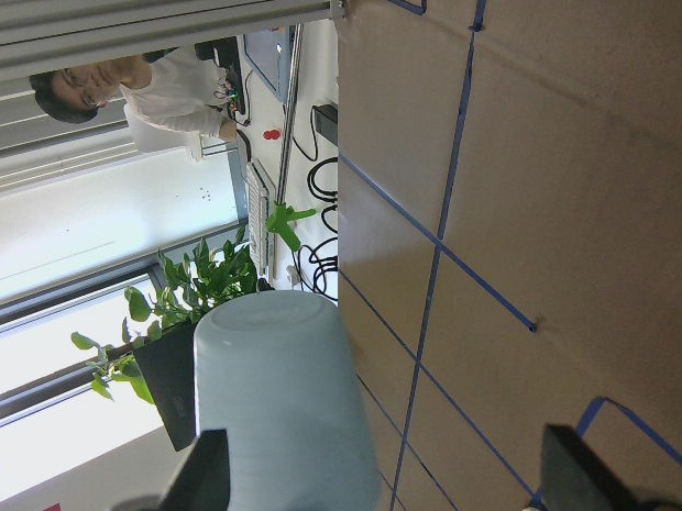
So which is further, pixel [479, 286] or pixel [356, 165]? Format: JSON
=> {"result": "pixel [356, 165]"}
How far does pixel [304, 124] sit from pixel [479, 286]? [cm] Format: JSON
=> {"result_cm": 56.1}
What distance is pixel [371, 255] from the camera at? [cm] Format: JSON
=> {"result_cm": 79.5}
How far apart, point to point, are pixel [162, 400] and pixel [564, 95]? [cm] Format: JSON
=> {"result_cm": 105.4}
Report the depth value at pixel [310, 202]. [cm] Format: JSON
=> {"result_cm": 113.6}
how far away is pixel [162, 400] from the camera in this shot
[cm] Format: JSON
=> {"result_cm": 115.6}
